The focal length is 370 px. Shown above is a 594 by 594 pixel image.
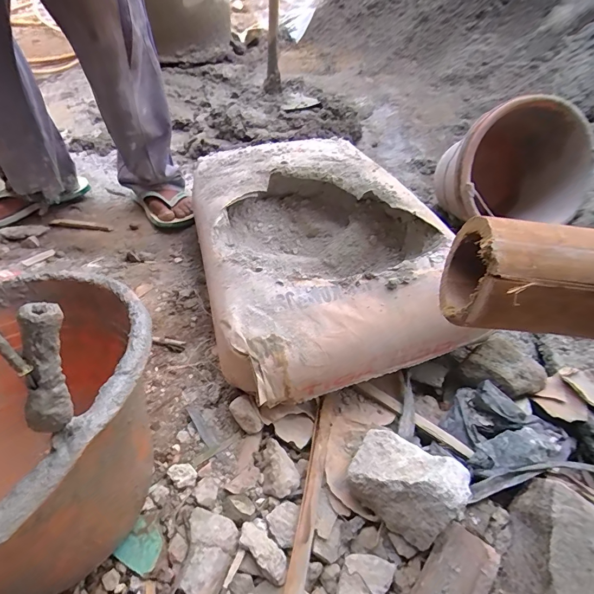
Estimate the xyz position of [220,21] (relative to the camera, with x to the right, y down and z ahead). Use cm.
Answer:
(-32.6, -117.9, 160.5)

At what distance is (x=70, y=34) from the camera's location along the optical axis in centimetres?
63.6

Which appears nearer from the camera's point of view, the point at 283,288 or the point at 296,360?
the point at 296,360

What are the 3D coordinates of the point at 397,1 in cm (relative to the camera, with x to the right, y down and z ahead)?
(47.8, -140.4, 178.2)

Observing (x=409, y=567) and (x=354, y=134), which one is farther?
(x=354, y=134)

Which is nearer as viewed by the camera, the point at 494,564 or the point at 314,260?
the point at 494,564

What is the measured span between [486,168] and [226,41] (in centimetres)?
131.7

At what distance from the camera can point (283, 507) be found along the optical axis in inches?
16.35

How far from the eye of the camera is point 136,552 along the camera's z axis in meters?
0.374

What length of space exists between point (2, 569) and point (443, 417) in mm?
471

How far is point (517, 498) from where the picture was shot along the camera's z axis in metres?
0.422

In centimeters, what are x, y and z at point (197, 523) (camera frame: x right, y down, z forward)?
(-10.5, 23.9, 39.4)

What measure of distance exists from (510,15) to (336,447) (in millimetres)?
2138

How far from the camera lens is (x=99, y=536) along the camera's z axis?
1.039 feet

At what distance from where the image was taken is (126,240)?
82.1 cm

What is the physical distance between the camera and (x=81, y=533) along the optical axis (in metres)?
0.289

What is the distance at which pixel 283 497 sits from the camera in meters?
0.423

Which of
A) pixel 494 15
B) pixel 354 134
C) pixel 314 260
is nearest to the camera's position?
pixel 314 260

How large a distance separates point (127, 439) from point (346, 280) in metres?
0.303

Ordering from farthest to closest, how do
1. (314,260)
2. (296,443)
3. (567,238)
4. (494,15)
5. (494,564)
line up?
(494,15)
(314,260)
(296,443)
(494,564)
(567,238)

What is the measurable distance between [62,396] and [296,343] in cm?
26.4

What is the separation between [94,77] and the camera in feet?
2.219

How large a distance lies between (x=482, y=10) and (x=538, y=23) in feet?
0.863
